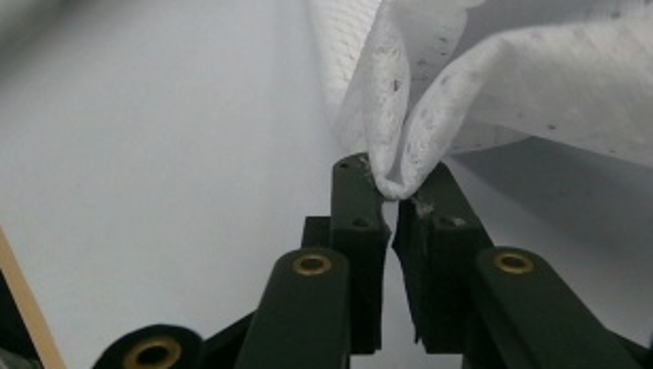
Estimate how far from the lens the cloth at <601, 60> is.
approximately 0.076 meters
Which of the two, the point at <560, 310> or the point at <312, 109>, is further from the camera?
the point at <312, 109>
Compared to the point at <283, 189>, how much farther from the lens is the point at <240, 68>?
approximately 0.037 meters
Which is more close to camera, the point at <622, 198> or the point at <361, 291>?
the point at <361, 291>
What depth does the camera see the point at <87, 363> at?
approximately 0.200 meters
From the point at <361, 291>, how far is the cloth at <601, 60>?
approximately 0.058 meters
